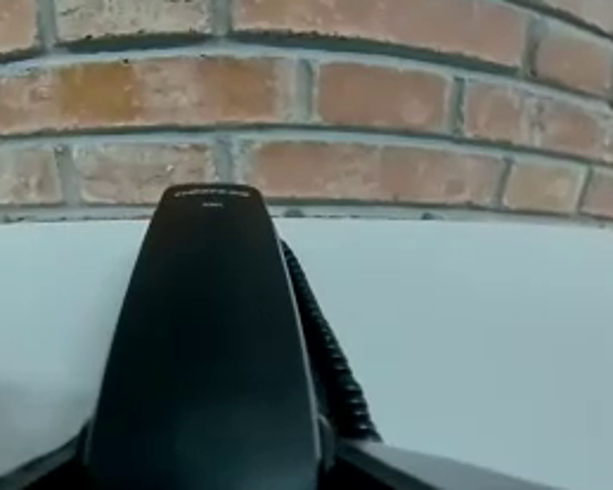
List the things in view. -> Brick wall, pale surface, black tapered device, ribbed black cable
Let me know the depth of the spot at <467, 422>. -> approximately 14.5 cm
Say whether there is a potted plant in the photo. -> No, there is no potted plant in the photo.
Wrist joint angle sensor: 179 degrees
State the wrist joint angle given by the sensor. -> The wrist joint angle is 179 degrees.
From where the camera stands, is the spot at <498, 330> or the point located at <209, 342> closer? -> the point located at <209, 342>
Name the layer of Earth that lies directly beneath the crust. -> The mantle
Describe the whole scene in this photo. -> A black, tapered device, likely part of the gripper, extends up from the bottom of the view over a plain pale surface, with a ribbed black cable beside it. Behind it is a brick wall with grey mortar, whose rows look curved by the lens.
